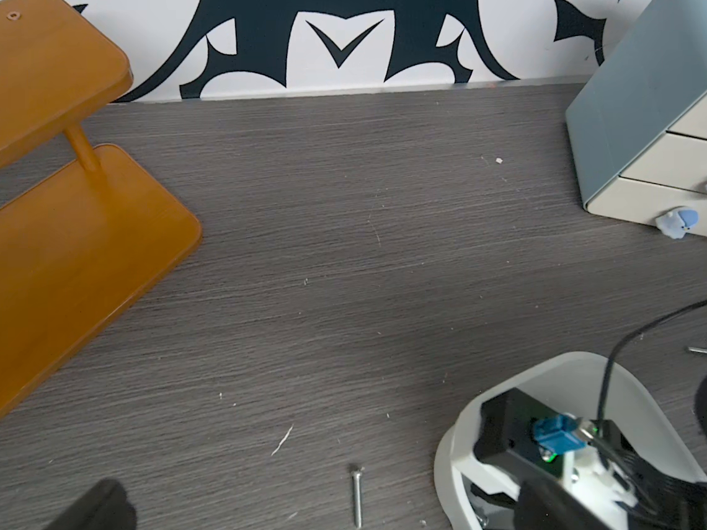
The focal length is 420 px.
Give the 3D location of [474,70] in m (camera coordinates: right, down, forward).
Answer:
(0.149, -0.232, 0.549)

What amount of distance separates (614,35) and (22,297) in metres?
0.72

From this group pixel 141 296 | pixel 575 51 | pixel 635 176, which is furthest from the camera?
pixel 575 51

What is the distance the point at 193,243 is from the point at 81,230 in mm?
93

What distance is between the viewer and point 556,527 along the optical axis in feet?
0.28

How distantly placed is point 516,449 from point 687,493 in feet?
0.26

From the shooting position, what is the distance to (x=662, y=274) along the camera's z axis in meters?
0.45

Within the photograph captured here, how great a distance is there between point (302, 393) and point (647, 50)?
430 millimetres

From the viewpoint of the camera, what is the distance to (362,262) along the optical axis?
1.264 ft

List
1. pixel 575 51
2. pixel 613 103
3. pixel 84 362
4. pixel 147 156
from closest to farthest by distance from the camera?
pixel 84 362
pixel 147 156
pixel 613 103
pixel 575 51

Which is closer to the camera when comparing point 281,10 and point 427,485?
point 427,485

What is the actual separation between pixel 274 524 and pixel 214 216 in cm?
24.2

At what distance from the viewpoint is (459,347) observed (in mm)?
366

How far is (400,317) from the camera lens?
1.207ft

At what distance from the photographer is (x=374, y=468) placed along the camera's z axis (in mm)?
308

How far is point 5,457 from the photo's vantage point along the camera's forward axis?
25.8 centimetres

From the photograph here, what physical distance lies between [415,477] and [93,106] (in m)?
0.31

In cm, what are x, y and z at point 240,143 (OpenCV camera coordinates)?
(-11.8, -11.7, 42.0)

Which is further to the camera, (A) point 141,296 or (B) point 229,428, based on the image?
(A) point 141,296

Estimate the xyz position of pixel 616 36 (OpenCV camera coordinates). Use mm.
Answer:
(338, -279, 582)

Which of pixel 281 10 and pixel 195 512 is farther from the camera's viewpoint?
pixel 281 10

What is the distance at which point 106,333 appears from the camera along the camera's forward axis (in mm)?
307

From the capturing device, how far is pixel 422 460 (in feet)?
1.04
